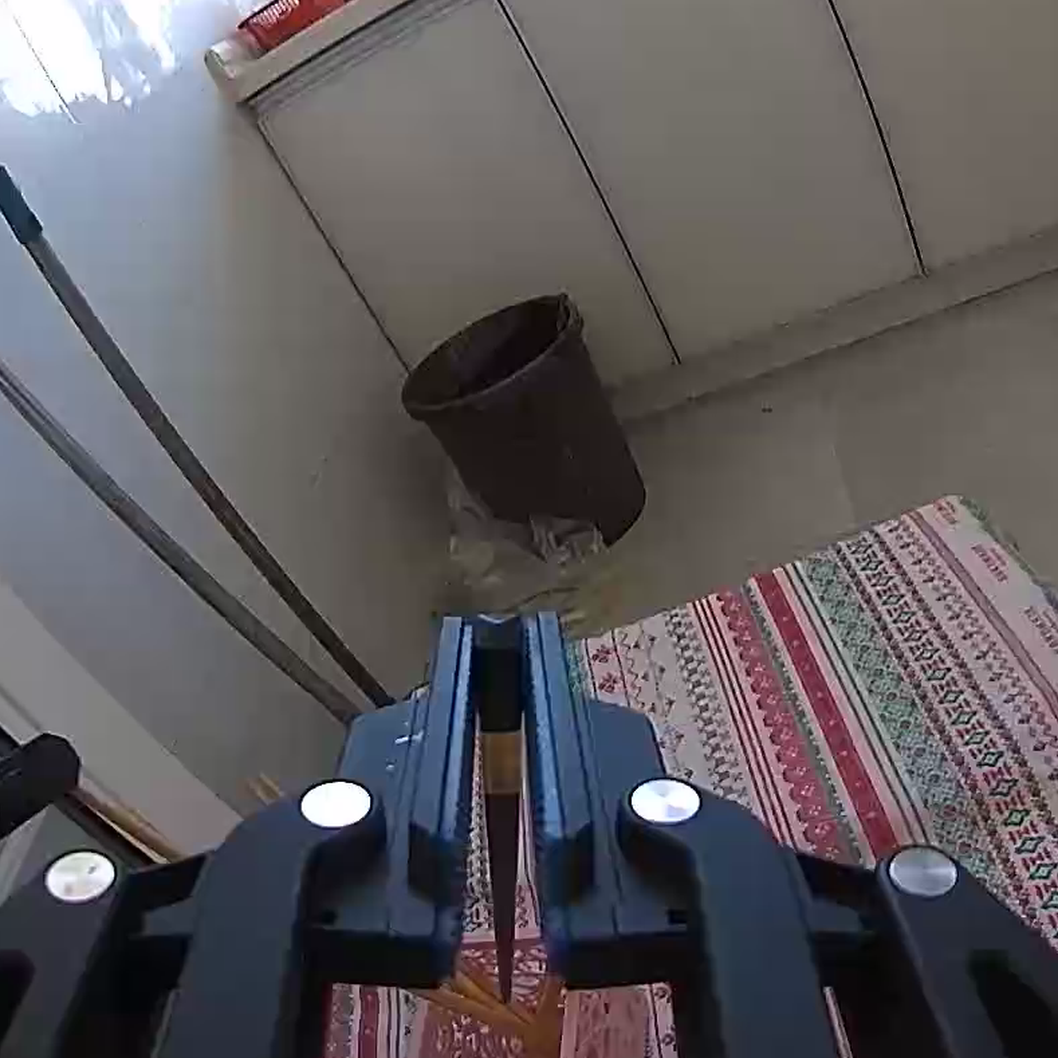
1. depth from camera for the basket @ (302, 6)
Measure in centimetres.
109.6 centimetres.
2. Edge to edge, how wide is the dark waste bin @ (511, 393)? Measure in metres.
0.214 metres.
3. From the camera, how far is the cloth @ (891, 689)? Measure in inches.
16.6 inches.
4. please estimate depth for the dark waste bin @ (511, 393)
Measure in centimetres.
97.1 centimetres.
